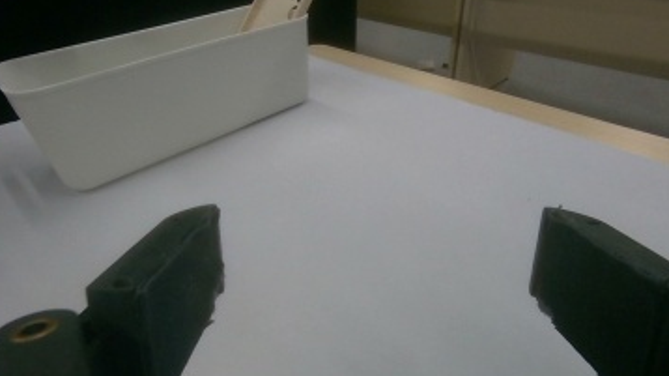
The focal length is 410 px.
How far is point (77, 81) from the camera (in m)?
0.294
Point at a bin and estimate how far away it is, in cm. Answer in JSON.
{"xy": [157, 116], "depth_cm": 34.5}
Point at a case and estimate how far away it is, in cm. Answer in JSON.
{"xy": [283, 4], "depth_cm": 45.1}
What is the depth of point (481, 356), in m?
0.212
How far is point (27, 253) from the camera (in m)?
0.287
